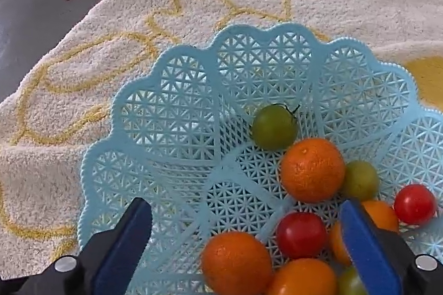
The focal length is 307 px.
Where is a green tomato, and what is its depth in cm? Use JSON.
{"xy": [273, 126], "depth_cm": 18.9}
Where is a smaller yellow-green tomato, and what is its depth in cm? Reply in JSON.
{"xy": [359, 179], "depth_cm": 16.9}
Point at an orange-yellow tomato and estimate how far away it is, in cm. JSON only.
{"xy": [300, 293], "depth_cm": 13.0}
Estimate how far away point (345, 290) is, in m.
0.13
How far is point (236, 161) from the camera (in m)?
0.20
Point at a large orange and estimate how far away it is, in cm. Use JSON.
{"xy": [312, 169], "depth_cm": 16.3}
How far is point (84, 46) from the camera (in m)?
0.25
